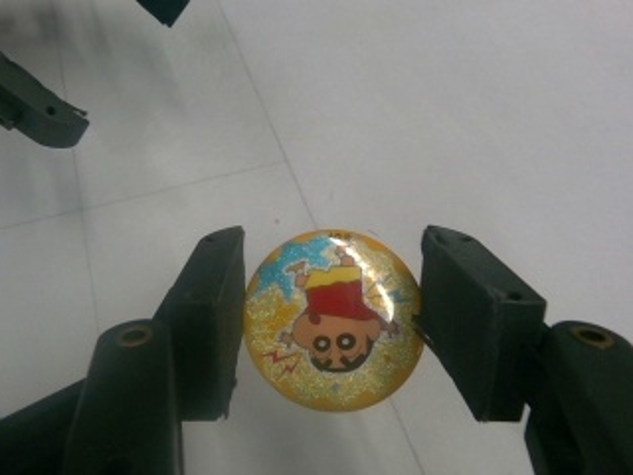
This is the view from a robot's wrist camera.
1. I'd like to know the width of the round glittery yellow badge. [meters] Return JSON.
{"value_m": 0.033}
